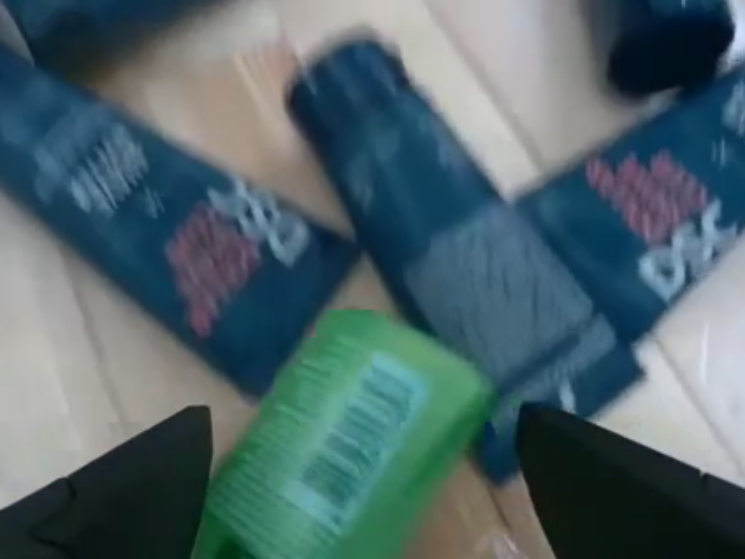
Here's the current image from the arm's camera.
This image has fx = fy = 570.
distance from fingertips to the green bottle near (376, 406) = 0.3 in
